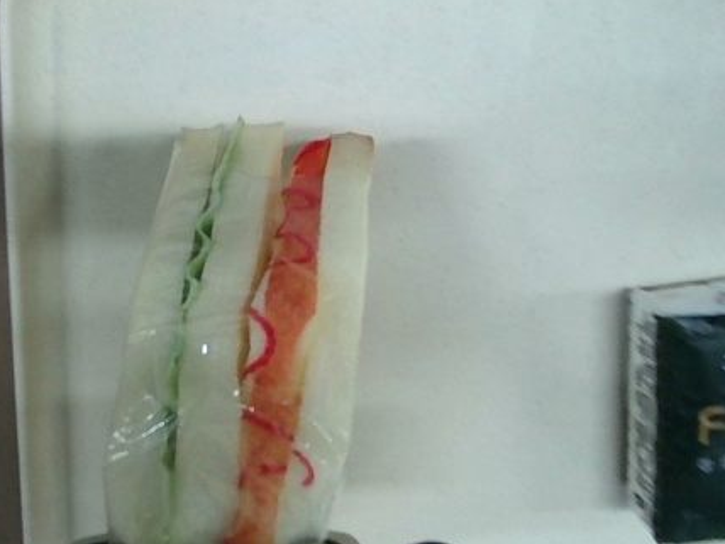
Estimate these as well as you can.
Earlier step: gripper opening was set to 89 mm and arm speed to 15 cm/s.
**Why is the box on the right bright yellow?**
The box on the right isn't bright yellow; it is mostly black or very dark, with a pale side.

**Which would the camera see as farther away: the point at x=510, y=416 or the sandwich seen at x=246, y=390? Tell me briefly.**
The more distant is the point at x=510, y=416.

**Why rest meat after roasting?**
Resting lets the juices redistribute so the meat stays moist when it is cut.

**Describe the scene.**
A sandwich in clear plastic wrap, with green and orange-red layers between pale bread, lies on a whitish surface. A dark box with gold-coloured lettering is partly visible at the right edge. Parts of what may be the gripper show at the bottom edge.

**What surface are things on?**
They are on a plain white or off-white surface.

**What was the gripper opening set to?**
The gripper opening was set to 89 mm.

